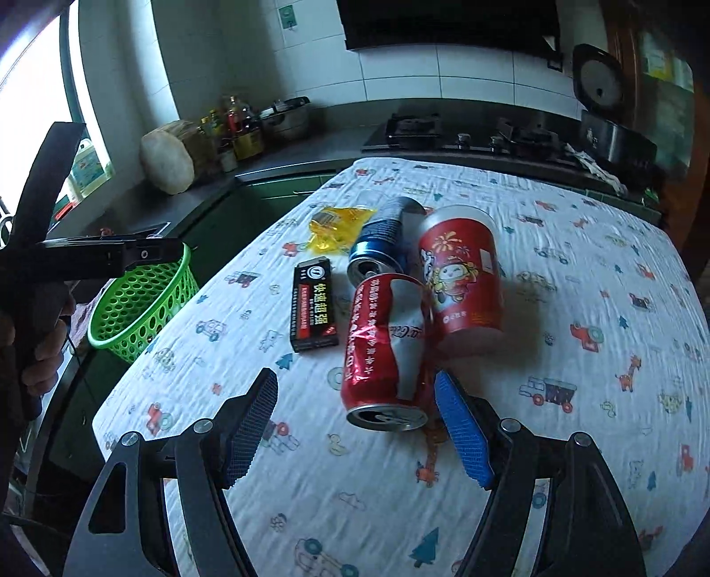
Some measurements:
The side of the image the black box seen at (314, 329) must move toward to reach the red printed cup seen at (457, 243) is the right.
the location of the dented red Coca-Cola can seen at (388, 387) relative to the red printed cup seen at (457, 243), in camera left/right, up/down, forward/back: 2.6 in to the left, 3.9 in down and 2.3 in back
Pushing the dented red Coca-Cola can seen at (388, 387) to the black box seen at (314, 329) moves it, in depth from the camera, farther
